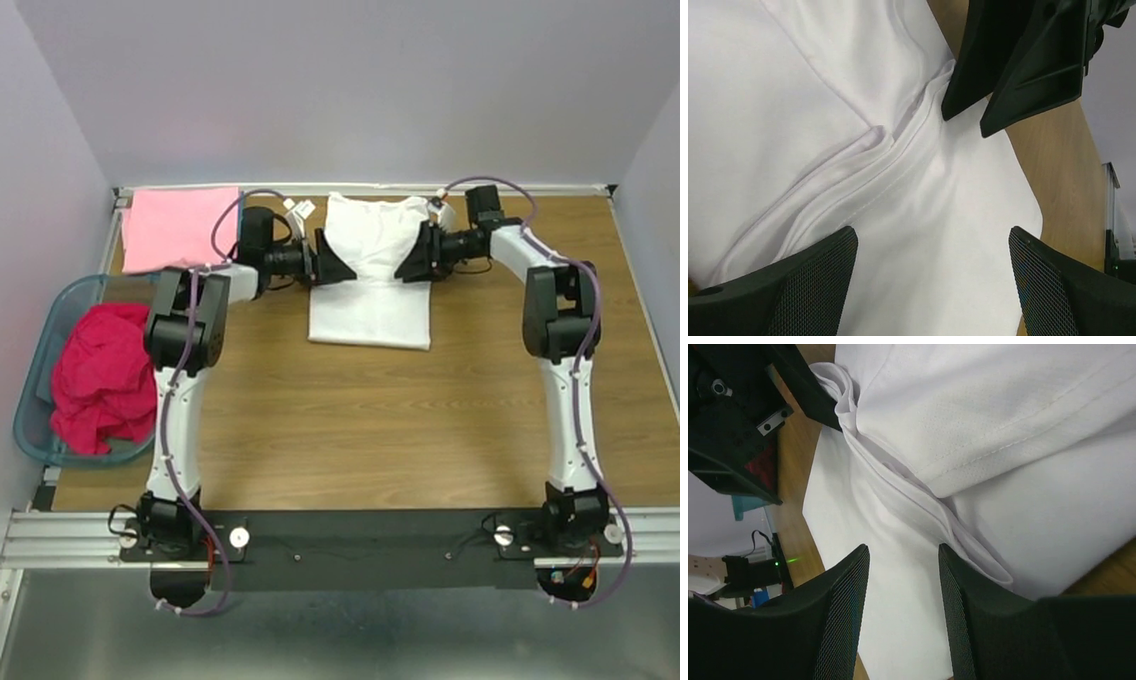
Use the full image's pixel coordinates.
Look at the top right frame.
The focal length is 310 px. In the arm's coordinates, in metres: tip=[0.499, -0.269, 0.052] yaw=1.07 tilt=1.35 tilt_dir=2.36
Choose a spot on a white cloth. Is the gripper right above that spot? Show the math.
White cloth: at (783, 94)
Spot straight below the gripper: (883, 237)
Offset right in the image ≈ -0.065 m
Offset up in the image ≈ 0.054 m
Image right, in the arm's axes = (cos(yaw), sin(yaw)) = (cos(1.07), sin(1.07)) = (0.480, 0.877)
Image up, in the arm's axes = (-sin(yaw), cos(yaw)) = (-0.877, 0.480)
Move = offset right × image right + offset up × image up = -0.065 × (0.480, 0.877) + 0.054 × (-0.877, 0.480) = (-0.079, -0.031) m
Goal = tip + move = (0.499, -0.269) + (-0.079, -0.031) = (0.420, -0.300) m
Distance to move = √((-0.079)² + (-0.031)²) = 0.085 m
Lined up (within 0.02 m)? 0.085 ≥ 0.02, so no
